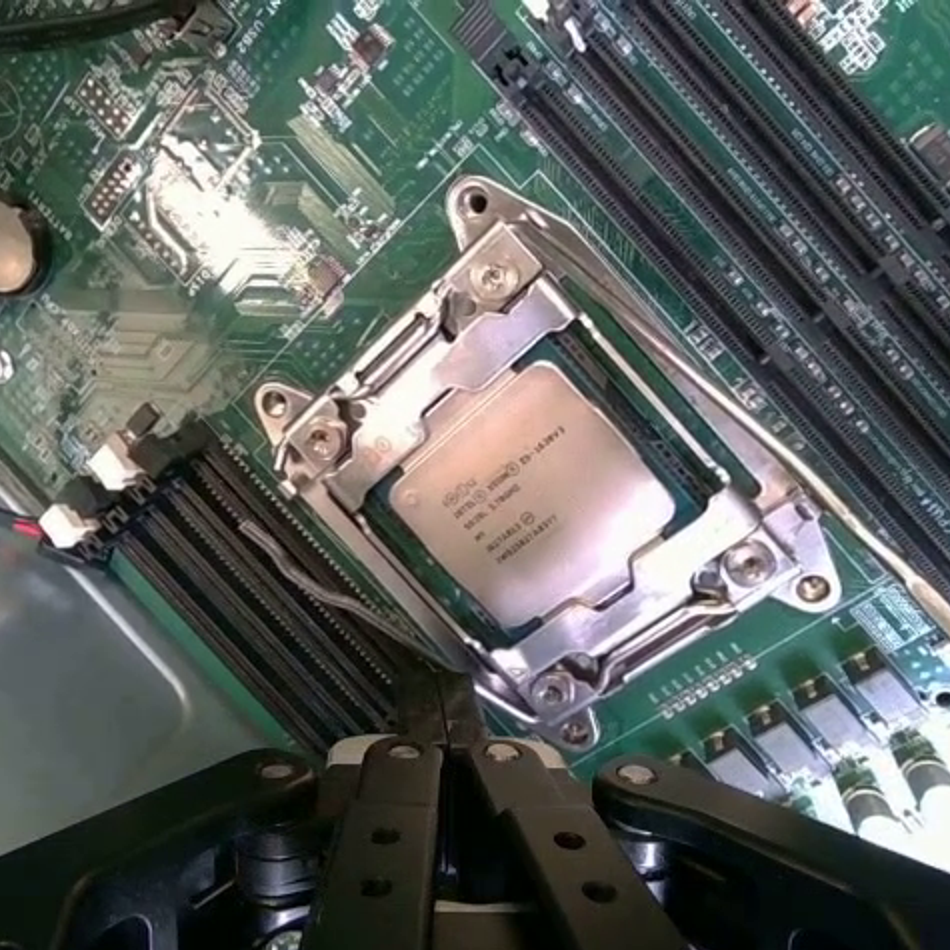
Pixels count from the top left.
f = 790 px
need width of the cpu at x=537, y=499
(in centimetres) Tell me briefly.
Measured across, the cpu at x=537, y=499 comes to 4.6 centimetres.

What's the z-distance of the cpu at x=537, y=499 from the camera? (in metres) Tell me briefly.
The distance from the camera to the cpu at x=537, y=499 is 0.150 metres.

